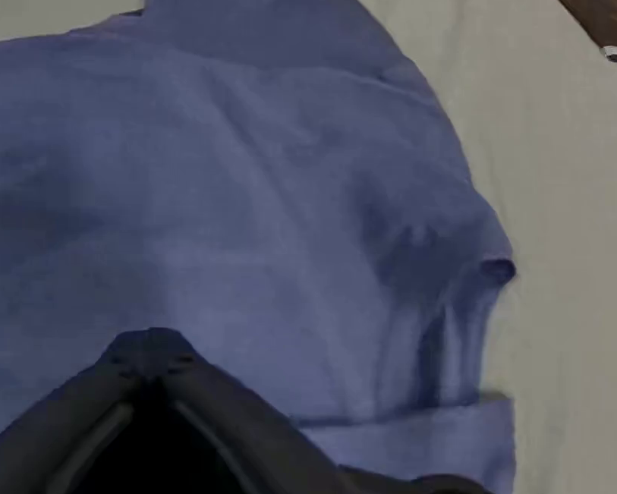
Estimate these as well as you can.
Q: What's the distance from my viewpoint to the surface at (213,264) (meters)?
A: Close to 0.21m.
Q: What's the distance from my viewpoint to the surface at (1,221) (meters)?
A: Close to 0.19m.
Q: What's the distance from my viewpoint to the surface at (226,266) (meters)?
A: Close to 0.21m.
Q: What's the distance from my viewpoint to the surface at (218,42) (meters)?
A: Close to 0.26m.
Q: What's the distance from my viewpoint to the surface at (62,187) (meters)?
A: Close to 0.20m.
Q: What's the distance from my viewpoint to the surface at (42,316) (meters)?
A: Close to 0.18m.
